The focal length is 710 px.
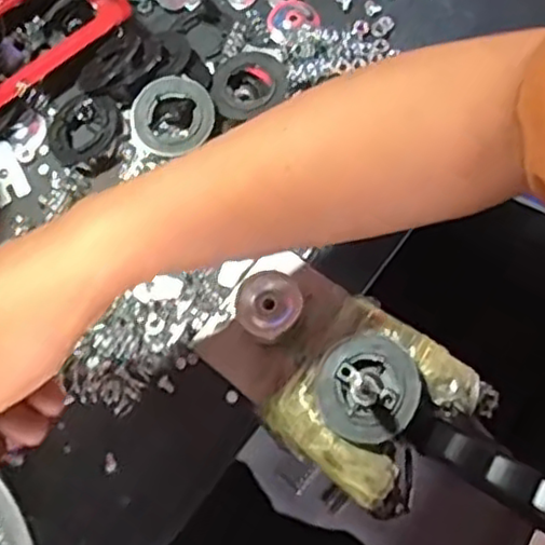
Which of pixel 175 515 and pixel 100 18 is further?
pixel 100 18

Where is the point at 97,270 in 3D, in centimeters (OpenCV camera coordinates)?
(-6.5, -0.2, 27.4)

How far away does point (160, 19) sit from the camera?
18.58 inches

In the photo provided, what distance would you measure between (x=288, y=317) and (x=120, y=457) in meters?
0.110

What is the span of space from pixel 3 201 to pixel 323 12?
0.236 m

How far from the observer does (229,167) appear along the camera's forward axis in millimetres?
277

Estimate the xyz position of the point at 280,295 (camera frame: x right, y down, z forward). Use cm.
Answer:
(0.4, 1.0, 38.0)

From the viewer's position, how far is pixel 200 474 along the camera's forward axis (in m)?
0.377

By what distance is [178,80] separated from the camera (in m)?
0.418

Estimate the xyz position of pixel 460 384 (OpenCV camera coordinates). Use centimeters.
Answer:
(9.0, 5.2, 35.1)

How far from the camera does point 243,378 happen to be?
38.8cm

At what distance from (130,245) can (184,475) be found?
0.150m

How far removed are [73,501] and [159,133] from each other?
199 mm

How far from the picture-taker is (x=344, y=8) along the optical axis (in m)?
0.455

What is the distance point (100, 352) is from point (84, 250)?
0.450ft

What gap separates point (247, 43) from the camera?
45.2 centimetres

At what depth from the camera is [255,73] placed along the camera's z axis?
43.3cm

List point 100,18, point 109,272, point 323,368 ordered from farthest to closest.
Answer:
point 100,18 > point 323,368 > point 109,272

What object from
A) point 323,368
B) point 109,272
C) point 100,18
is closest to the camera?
point 109,272

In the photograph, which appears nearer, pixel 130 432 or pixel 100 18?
pixel 130 432

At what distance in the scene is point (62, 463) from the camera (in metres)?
0.389

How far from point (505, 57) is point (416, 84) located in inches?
1.59
